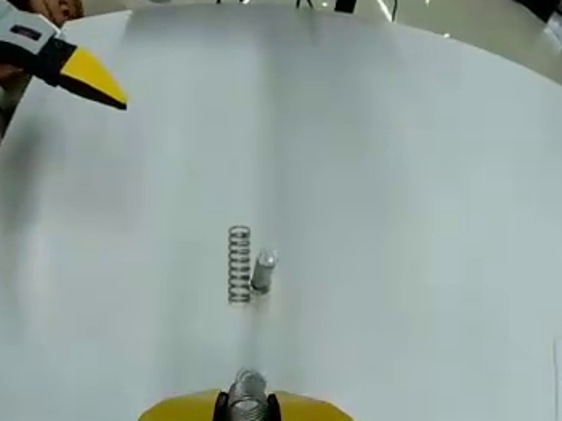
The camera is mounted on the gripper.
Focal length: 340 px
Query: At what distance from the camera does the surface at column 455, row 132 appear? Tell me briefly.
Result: The surface at column 455, row 132 appears at a camera distance of 34.3 centimetres.
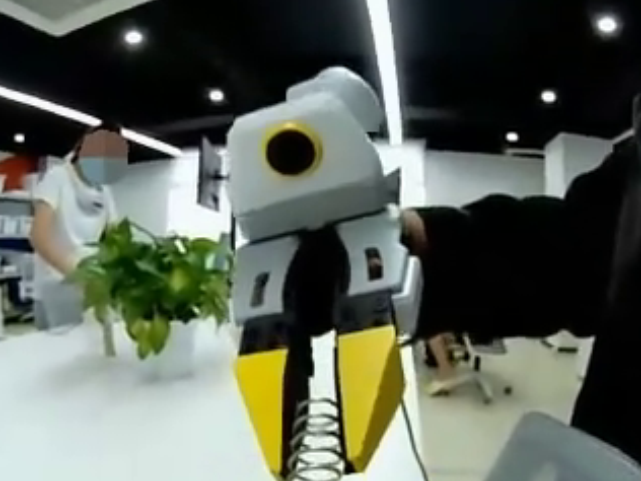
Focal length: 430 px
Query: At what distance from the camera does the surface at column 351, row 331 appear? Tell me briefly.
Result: The surface at column 351, row 331 appears at a camera distance of 14.6 centimetres.
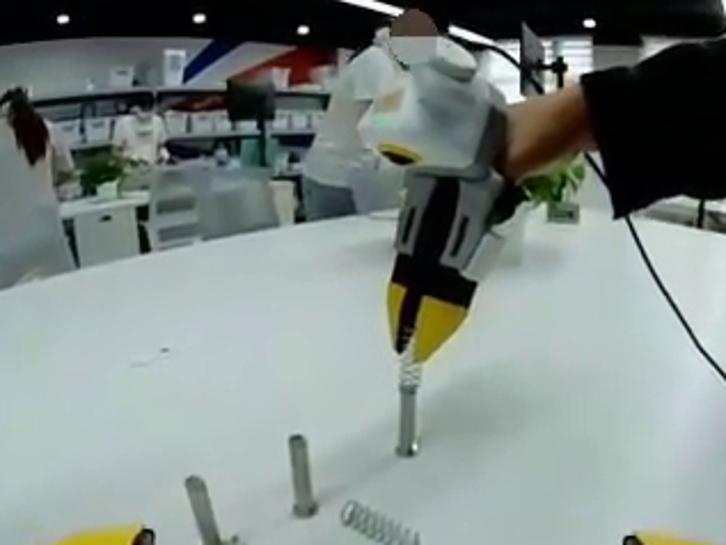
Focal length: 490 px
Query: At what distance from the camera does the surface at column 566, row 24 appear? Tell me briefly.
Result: The surface at column 566, row 24 appears at a camera distance of 466.1 centimetres.
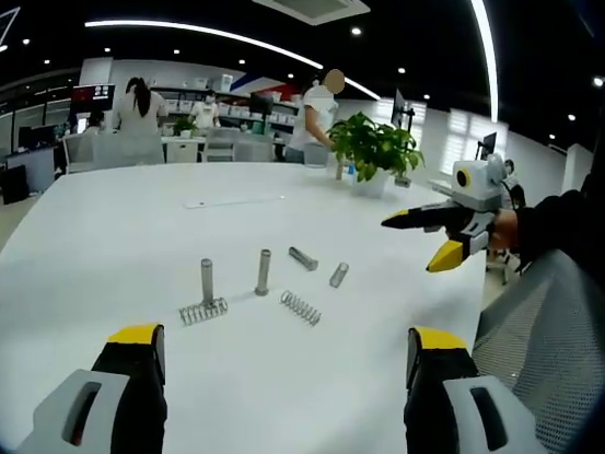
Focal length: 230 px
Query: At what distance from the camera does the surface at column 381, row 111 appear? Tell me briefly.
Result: The surface at column 381, row 111 appears at a camera distance of 500.5 centimetres.
